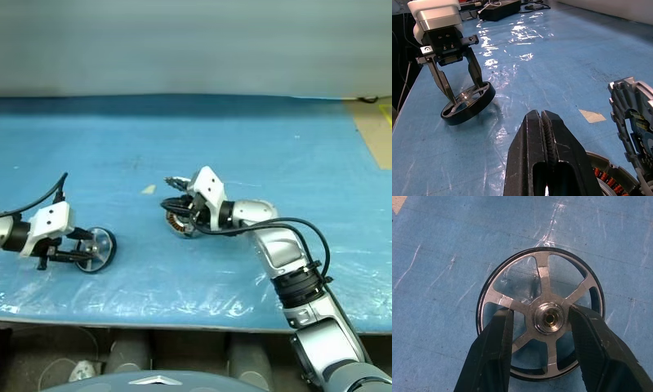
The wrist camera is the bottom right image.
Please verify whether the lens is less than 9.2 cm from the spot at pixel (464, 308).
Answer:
No
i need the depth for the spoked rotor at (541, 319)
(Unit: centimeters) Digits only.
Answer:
9.7
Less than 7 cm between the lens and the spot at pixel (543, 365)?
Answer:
No
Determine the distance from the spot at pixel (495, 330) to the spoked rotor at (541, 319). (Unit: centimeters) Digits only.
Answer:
3.3
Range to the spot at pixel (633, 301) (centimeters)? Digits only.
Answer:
12.9
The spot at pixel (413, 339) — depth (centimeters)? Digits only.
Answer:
12.6
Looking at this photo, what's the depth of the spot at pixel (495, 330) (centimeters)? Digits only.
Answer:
7.5
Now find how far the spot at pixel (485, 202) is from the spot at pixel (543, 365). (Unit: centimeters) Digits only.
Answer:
14.9
